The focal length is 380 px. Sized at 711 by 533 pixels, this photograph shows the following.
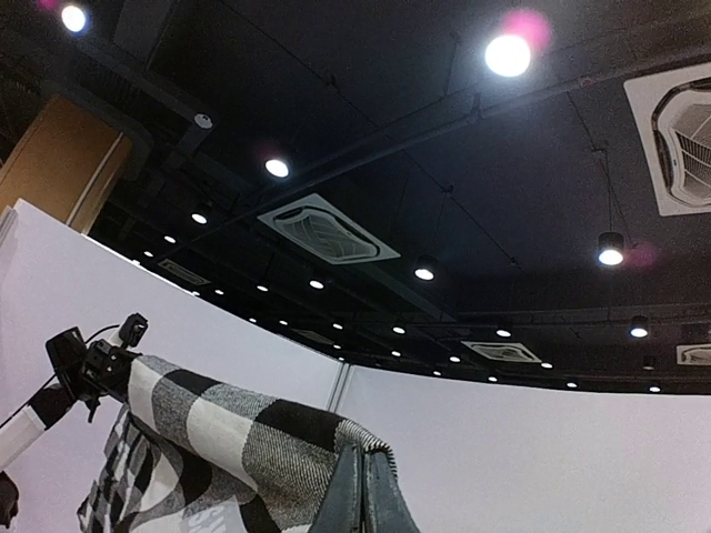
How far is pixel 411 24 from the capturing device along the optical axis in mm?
1518

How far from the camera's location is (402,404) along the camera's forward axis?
955 millimetres

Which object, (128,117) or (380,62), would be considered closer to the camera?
(380,62)

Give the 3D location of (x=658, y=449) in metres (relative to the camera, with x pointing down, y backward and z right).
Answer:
(0.326, -0.469, 0.533)

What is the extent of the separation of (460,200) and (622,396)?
1.957m

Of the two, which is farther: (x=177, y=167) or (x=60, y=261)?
(x=177, y=167)

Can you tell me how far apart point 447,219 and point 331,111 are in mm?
1066

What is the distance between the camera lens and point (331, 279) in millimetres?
3684

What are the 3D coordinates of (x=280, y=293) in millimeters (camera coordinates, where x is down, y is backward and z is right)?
(319, -4189, -860)

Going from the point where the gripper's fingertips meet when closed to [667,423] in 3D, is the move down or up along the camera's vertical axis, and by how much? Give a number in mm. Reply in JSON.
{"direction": "down", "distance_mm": 230}

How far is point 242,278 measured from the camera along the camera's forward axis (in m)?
4.249

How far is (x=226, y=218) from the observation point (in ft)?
10.912

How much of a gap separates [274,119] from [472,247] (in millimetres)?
1664

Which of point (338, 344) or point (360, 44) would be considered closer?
point (360, 44)

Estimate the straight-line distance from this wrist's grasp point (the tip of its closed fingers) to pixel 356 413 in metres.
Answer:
1.034

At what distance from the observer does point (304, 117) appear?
87.95 inches

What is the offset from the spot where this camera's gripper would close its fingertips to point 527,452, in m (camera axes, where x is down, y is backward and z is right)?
(0.331, -0.566, 0.346)

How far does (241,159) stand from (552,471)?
108.99 inches

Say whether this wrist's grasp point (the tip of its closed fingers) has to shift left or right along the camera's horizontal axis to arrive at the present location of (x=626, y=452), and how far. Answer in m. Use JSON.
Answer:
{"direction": "right", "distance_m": 0.489}

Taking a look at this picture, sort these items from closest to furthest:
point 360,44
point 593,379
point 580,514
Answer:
point 580,514, point 360,44, point 593,379

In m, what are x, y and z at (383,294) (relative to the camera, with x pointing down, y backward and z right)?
(0.289, -3.699, 0.258)

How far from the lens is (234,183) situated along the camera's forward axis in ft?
9.851

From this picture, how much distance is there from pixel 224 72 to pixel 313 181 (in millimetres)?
946

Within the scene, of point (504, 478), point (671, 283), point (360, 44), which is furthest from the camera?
point (671, 283)

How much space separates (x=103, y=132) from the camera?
241.3cm

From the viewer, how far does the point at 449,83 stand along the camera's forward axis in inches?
68.24

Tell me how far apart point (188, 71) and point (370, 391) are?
2.272m
